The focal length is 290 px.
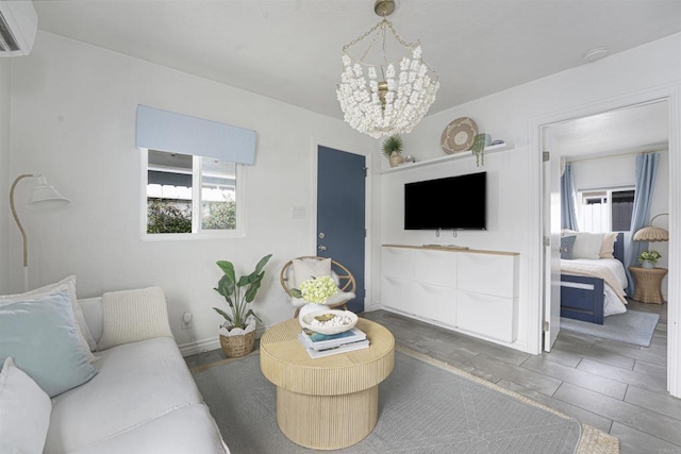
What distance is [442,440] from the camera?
157cm

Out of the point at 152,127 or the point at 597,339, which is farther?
the point at 597,339

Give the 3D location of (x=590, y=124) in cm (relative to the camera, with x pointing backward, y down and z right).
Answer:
(-371, -132, 324)

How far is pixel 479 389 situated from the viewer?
2.06 meters

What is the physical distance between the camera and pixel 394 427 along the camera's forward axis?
1668mm

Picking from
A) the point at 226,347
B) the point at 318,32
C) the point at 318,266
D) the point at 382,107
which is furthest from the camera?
the point at 318,266

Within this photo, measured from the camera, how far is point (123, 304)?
1.91 m

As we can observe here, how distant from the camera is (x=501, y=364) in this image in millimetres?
2479

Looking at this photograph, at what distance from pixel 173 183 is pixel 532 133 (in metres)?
3.45

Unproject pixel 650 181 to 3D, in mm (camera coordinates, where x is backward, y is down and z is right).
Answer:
(-4641, -743, 5035)

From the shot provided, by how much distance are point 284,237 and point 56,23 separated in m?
2.40

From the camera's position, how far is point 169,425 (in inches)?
41.7

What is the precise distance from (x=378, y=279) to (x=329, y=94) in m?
2.50

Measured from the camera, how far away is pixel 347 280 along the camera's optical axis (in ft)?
12.3

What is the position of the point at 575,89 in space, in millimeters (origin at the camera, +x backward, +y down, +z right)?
(-2504, -1202, 2055)

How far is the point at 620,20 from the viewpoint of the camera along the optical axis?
1.92m

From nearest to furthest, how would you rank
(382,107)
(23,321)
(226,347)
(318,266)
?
(23,321)
(382,107)
(226,347)
(318,266)

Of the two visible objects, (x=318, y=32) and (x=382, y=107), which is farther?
(x=318, y=32)

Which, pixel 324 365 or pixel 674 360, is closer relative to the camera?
pixel 324 365

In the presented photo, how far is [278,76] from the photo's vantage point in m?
2.69

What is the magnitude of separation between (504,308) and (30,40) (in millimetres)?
3857

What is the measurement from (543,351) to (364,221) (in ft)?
7.84

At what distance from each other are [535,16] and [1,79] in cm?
351
